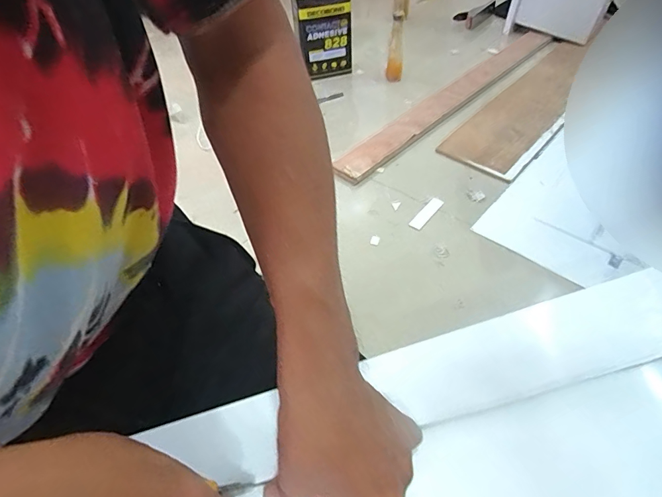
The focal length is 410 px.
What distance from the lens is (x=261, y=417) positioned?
332 mm

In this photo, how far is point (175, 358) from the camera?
1.263ft

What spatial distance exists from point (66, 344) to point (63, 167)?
11.1 cm

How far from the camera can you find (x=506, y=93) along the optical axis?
3.804 feet

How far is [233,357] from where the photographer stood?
1.336 feet

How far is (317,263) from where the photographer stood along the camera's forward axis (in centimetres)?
25.1

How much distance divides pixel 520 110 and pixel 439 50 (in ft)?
1.79

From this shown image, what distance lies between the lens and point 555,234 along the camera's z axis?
82.5 centimetres

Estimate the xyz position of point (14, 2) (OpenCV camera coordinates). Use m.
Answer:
(-0.113, -0.088, 0.150)

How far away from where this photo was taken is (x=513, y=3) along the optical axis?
135.9 centimetres

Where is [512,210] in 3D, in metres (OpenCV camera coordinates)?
(0.421, -0.088, 0.918)

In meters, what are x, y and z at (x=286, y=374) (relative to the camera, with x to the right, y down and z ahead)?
(-0.026, 0.075, 0.242)

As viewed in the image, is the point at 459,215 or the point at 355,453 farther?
the point at 459,215

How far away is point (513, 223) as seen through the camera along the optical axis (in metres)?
0.91

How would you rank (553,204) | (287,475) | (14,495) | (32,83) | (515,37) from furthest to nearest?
(515,37) → (553,204) → (287,475) → (14,495) → (32,83)

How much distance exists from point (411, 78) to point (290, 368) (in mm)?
1403

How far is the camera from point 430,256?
0.79 meters

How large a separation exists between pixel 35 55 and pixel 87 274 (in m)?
0.11

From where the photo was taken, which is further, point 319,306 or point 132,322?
point 132,322

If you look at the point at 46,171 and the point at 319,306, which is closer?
the point at 46,171

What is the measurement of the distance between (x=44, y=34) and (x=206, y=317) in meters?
0.30

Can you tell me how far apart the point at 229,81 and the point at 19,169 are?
120 millimetres

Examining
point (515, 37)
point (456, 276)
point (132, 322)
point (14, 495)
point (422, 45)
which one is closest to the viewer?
point (14, 495)
